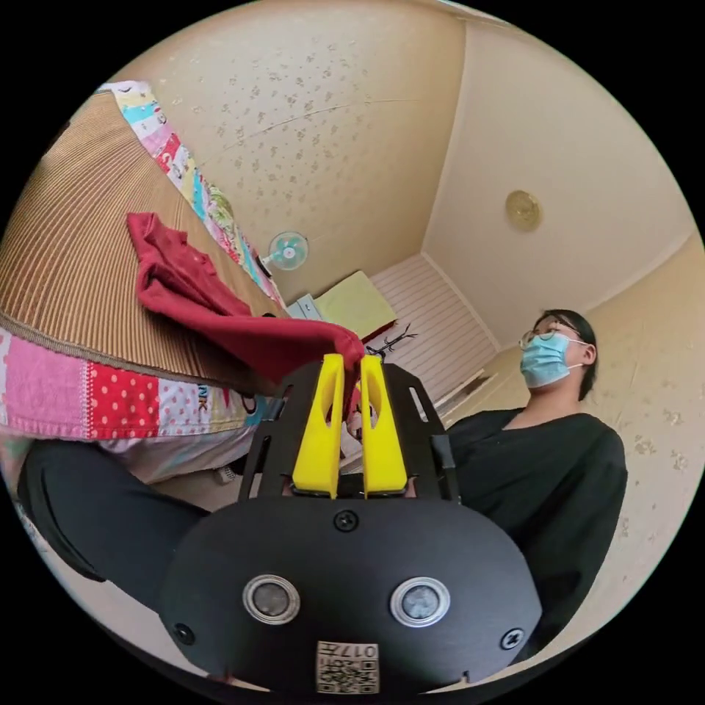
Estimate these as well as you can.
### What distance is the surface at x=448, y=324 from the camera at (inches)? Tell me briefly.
The z-distance from the camera to the surface at x=448, y=324 is 134.8 in.

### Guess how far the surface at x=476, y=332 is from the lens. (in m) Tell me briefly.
The surface at x=476, y=332 sits 3.332 m from the camera.

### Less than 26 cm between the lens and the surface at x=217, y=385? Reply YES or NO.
NO

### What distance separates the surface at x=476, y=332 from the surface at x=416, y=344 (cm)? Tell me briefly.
The real-world distance between the surface at x=476, y=332 and the surface at x=416, y=344 is approximately 116.5 cm.

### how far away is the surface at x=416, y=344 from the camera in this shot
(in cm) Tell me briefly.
The surface at x=416, y=344 appears at a camera distance of 342.9 cm.

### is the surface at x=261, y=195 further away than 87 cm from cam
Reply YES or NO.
YES

